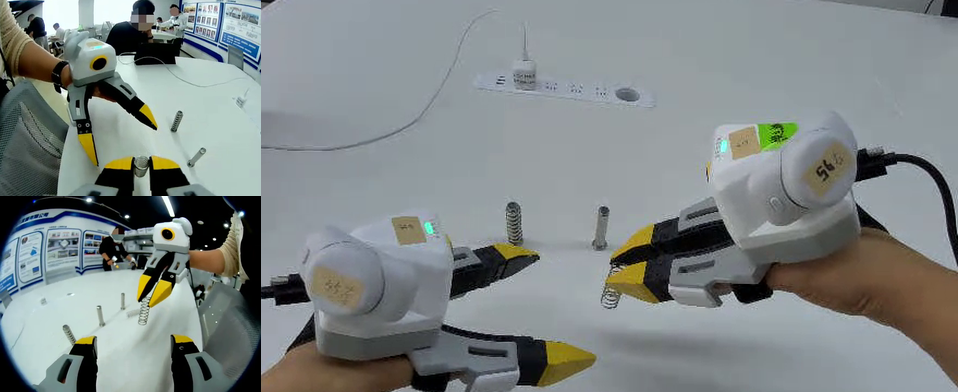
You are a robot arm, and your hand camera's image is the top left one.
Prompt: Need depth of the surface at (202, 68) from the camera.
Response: 58.9 centimetres.

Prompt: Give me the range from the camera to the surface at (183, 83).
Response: 44.2 centimetres.

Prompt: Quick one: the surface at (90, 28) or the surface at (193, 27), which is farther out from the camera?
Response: The surface at (90, 28).

